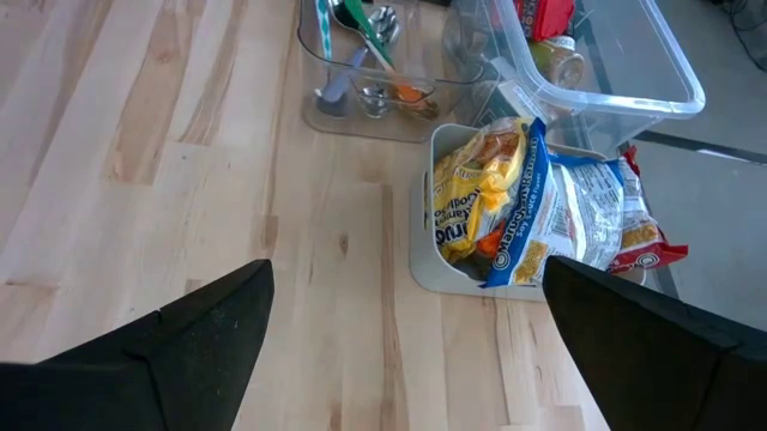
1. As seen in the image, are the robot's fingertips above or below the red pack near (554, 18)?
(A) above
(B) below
B
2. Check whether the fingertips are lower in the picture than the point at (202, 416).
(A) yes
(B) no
B
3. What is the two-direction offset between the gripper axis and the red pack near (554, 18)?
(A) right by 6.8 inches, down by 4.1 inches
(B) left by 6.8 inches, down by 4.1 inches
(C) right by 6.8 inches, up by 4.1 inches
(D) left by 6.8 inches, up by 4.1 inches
C
